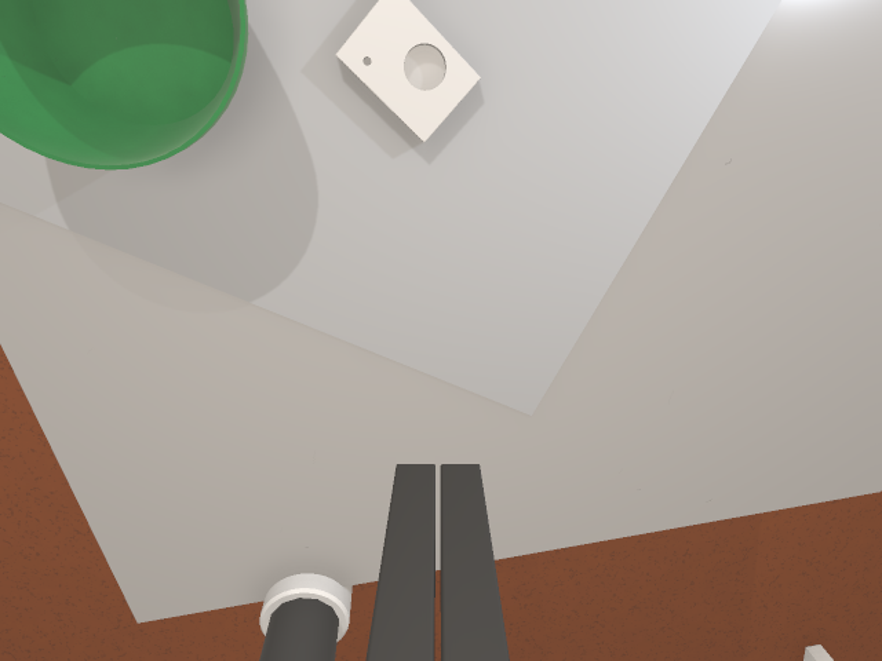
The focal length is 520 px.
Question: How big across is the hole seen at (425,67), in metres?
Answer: 0.03

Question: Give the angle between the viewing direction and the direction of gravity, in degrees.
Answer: 21

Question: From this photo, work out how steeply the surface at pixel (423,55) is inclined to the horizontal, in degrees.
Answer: 0

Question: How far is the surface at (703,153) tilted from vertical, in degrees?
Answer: 90

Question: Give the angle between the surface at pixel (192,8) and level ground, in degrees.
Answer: 0

